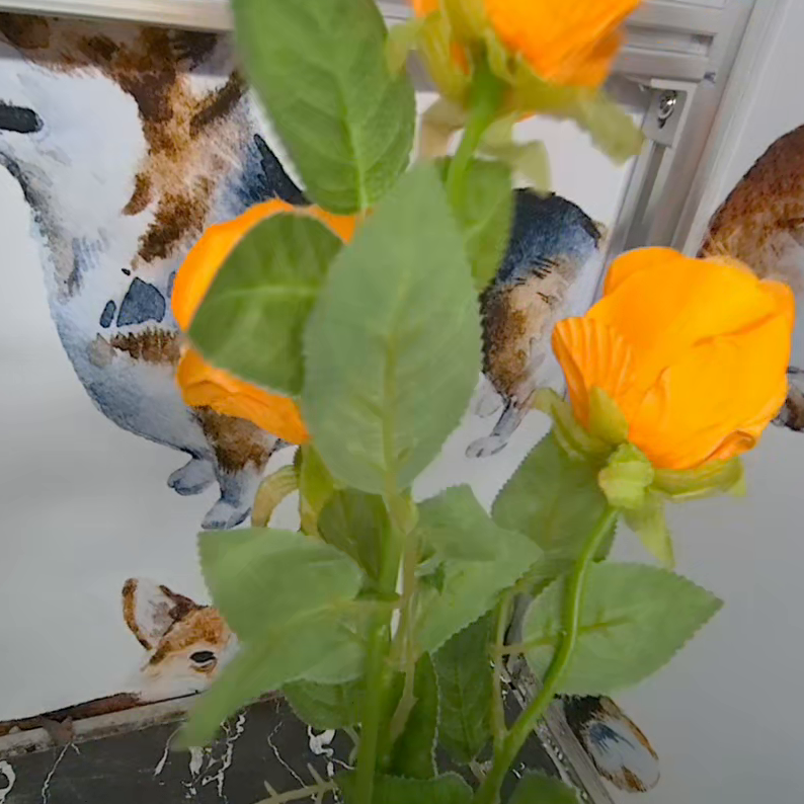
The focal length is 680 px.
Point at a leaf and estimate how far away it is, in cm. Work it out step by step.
Location: (340, 104)
Edge pixels: (246, 72), (376, 7)
Apparent size = √((376 − 246)² + (72 − 7)²) = 145 px
True size ≈ 2.2 cm
Distance from the camera = focal length × true size / apparent size = 680 × 2.2 / 145 = 10.3 cm
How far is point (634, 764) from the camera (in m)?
0.506
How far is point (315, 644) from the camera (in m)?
0.173
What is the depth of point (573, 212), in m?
0.404
